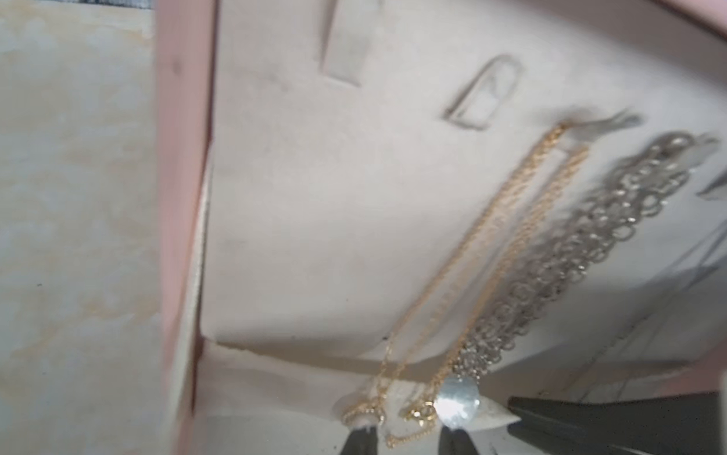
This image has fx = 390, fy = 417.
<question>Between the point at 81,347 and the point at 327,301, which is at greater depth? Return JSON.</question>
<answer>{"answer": "point at 81,347"}</answer>
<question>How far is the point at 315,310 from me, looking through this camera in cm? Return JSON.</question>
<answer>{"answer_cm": 11.2}</answer>
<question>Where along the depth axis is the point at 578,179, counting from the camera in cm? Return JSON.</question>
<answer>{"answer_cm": 8.9}</answer>
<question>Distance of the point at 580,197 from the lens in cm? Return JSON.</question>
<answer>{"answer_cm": 9.3}</answer>
